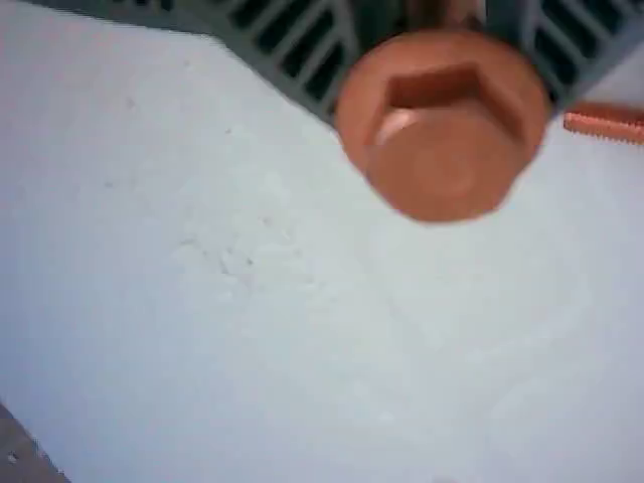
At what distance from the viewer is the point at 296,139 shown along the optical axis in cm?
24.2

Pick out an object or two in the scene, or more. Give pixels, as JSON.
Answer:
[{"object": "sleeve", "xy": [293, 41]}]

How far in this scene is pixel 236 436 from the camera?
0.21 metres

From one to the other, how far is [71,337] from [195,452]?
0.08m

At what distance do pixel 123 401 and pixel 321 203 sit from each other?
13.4 cm

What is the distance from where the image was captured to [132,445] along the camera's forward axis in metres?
0.20

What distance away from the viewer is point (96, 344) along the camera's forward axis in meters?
0.21

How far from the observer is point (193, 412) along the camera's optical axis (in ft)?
0.69

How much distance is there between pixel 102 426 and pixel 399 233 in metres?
0.17

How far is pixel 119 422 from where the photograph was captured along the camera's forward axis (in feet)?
0.66

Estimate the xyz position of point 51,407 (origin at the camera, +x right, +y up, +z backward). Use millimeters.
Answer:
(-112, -74, -198)

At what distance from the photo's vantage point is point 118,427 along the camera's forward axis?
0.659 ft

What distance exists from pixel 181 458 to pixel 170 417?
0.060 feet

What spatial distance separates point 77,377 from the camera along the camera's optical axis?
204 millimetres

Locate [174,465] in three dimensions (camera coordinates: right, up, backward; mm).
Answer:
(-60, -100, -201)
